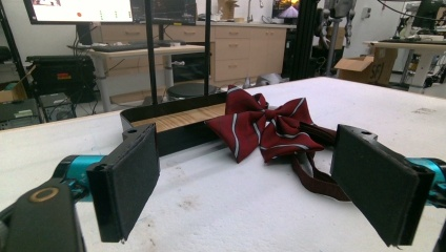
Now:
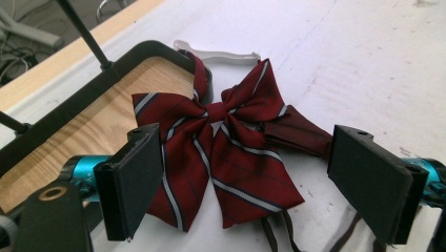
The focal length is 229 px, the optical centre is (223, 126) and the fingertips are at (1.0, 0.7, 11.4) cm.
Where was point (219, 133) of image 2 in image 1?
[270, 124]
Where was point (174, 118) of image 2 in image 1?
[244, 107]
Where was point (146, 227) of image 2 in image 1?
[215, 156]
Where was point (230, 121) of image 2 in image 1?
[278, 119]
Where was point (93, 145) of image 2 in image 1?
[187, 122]
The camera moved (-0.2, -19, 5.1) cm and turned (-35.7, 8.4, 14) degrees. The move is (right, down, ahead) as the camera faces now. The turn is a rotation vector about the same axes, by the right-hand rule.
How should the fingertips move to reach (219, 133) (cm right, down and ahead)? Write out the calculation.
Same point in image 1: (270, 124)
Lens distortion: small
Without the rotation = (270, 124) rotated by (35.7, -8.4, -14) degrees = (219, -49)
Parallax in y = -49 - 133 = -182 px
Pixels from centre = -49 - 126 = -175 px
Depth = (focal length * move down - pixels from centre * move ahead) / parallax = (229 * (-19) - (-175) * 5.1) / (-182) = (-4351 - (-892.5)) / (-182) = -3458.5 / (-182) = 19.0 cm
Right of the camera = (x - centre x) * depth / focal length = (219 - 223) * 19.0 / 229 = -0.3 cm
Down from the camera = (y - centre y) * depth / focal length = (133 - 126) * 19.0 / 229 = 0.6 cm
From the fingertips = (right, down, depth) - fingertips = (-0.3, 0.6, 19.0) - (1.0, 0.7, 11.4) = (-1.3, -0.1, 7.6) cm
Between the fingers? no
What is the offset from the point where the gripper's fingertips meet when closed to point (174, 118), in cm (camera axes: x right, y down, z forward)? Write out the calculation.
Same point in image 1: (244, 107)
Lens distortion: small
Without the rotation = (244, 107) rotated by (35.7, -8.4, -14) degrees = (182, -69)
Parallax in y = -69 - 118 = -187 px
Pixels from centre = -69 - 126 = -195 px
Depth = (focal length * move down - pixels from centre * move ahead) / parallax = (229 * (-19) - (-195) * 5.1) / (-187) = (-4351 - (-994.5)) / (-187) = -3356.5 / (-187) = 17.9 cm
Right of the camera = (x - centre x) * depth / focal length = (174 - 223) * 17.9 / 229 = -3.8 cm
Down from the camera = (y - centre y) * depth / focal length = (118 - 126) * 17.9 / 229 = -0.6 cm
From the fingertips = (right, down, depth) - fingertips = (-3.8, -0.6, 17.9) - (1.0, 0.7, 11.4) = (-4.8, -1.3, 6.5) cm
Between the fingers? no
